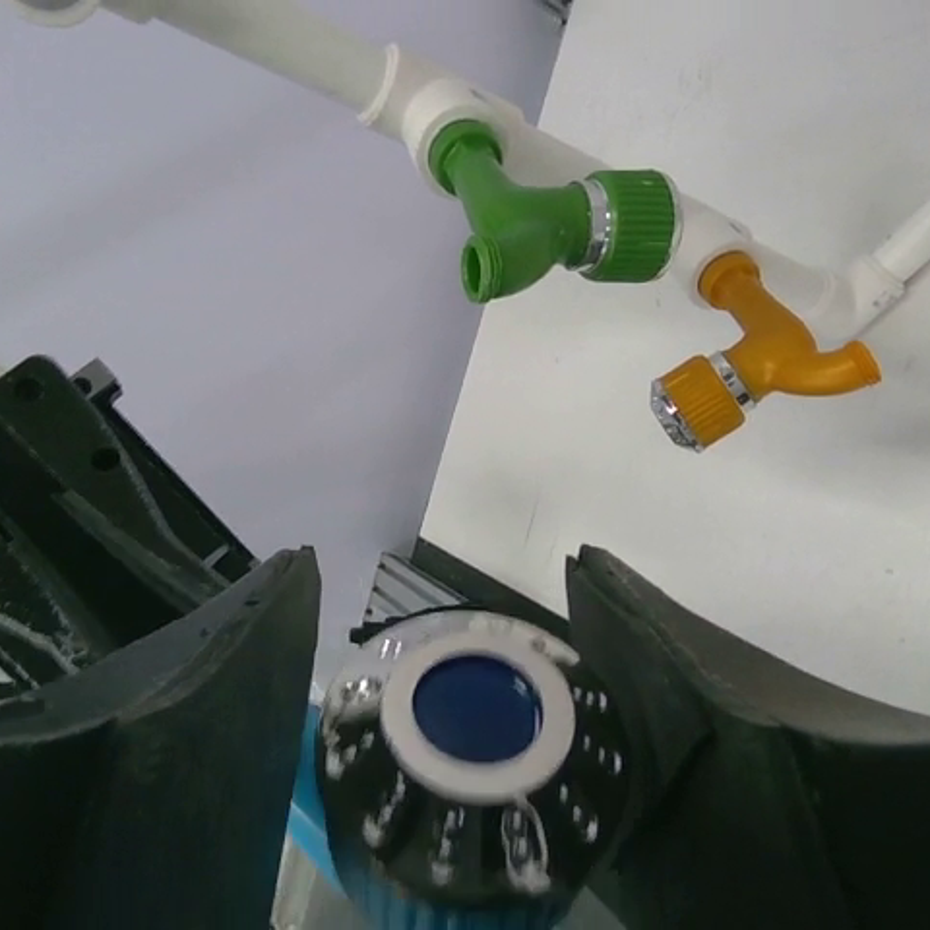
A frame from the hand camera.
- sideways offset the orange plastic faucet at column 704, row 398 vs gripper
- 0.109 m right
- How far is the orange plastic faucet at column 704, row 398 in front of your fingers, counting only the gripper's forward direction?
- 0.147 m
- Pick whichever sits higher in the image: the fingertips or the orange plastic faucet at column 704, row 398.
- the orange plastic faucet at column 704, row 398
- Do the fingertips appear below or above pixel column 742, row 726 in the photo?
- above
